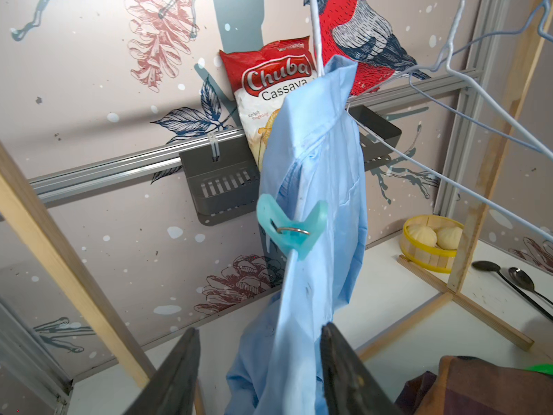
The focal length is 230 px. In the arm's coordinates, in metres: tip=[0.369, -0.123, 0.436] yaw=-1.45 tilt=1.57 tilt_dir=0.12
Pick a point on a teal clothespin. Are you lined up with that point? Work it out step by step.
Teal clothespin: pixel (293, 235)
Going straight down, the gripper lands at: (263, 366)
Gap right in the image ~ 0.022 m
Gap up in the image ~ 0.037 m
Image right, in the arm's axes = (cos(yaw), sin(yaw)) = (cos(-1.45), sin(-1.45)) = (0.121, -0.993)
Image up, in the arm's axes = (-sin(yaw), cos(yaw)) = (0.993, 0.121)
Move = gap right * image right + gap up * image up = 0.022 * (0.121, -0.993) + 0.037 * (0.993, 0.121) = (0.039, -0.017) m
New position = tip + move = (0.369, -0.123) + (0.039, -0.017) = (0.408, -0.140) m
Length of the move = sqrt(0.039**2 + (-0.017)**2) = 0.043 m
Lined up (within 0.02 m)? 0.043 >= 0.02, so no
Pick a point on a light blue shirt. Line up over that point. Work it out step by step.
Light blue shirt: pixel (314, 160)
Going straight down, the gripper lands at: (263, 366)
Gap right in the image ~ 0.043 m
Gap up in the image ~ 0.082 m
Image right, in the arm's axes = (cos(yaw), sin(yaw)) = (cos(-1.45), sin(-1.45)) = (0.121, -0.993)
Image up, in the arm's axes = (-sin(yaw), cos(yaw)) = (0.993, 0.121)
Move = gap right * image right + gap up * image up = 0.043 * (0.121, -0.993) + 0.082 * (0.993, 0.121) = (0.087, -0.033) m
New position = tip + move = (0.369, -0.123) + (0.087, -0.033) = (0.456, -0.156) m
Length of the move = sqrt(0.087**2 + (-0.033)**2) = 0.093 m
Lined up before the move (within 0.02 m)? 0.093 >= 0.02, so no
